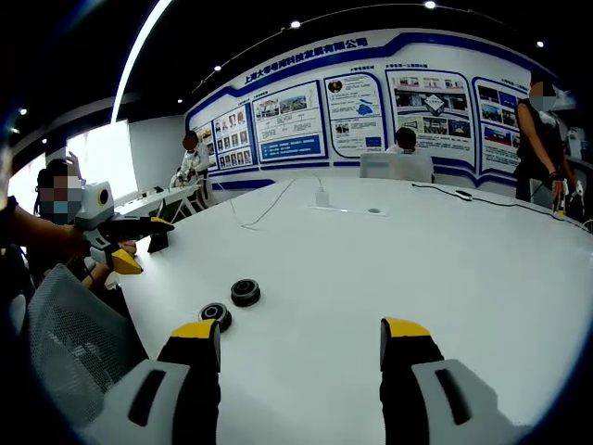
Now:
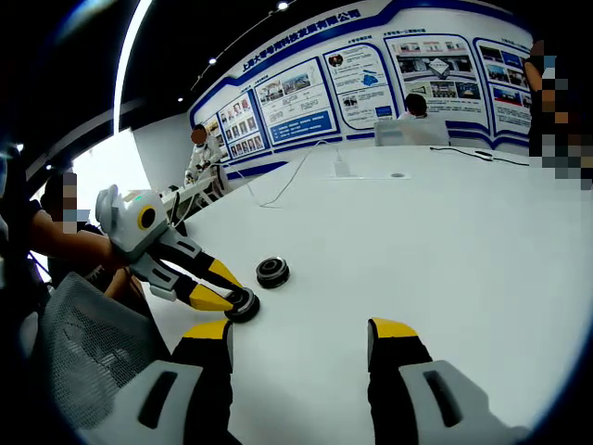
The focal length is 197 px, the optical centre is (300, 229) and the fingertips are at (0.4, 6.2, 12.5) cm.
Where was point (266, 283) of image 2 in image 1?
[239, 301]
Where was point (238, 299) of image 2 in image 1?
[212, 313]
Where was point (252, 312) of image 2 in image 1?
[225, 326]
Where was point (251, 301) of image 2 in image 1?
[224, 316]
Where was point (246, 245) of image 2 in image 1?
[223, 262]
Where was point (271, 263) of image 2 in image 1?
[245, 284]
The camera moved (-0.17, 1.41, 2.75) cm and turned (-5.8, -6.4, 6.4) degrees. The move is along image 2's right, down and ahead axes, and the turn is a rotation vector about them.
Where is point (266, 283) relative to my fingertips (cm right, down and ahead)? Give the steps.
Match in image 1: (239, 301)
Lens distortion: small
Without the rotation = (239, 301) rotated by (5.8, 6.4, -6.4) degrees = (271, 282)
Disparity in x = 271 - 266 = 5 px, too small to triangulate
Depth by eye ≈ 23.8 cm
Right of the camera ≈ -4.3 cm
Down from the camera ≈ 6.7 cm
From the fingertips = (right, down, depth) - fingertips = (-4.3, 6.7, 23.8) - (0.4, 6.2, 12.5) = (-4.7, 0.5, 11.3) cm
Between the fingers? no
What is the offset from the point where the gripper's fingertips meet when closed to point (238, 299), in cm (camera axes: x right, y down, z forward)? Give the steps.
Match in image 1: (212, 313)
Lens distortion: too large to triangulate
Depth by eye ≈ 20.4 cm
Right of the camera ≈ -7.0 cm
Down from the camera ≈ 7.9 cm
From the fingertips = (right, down, depth) - fingertips = (-7.0, 7.9, 20.4) - (0.4, 6.2, 12.5) = (-7.4, 1.7, 7.9) cm
Between the fingers? no
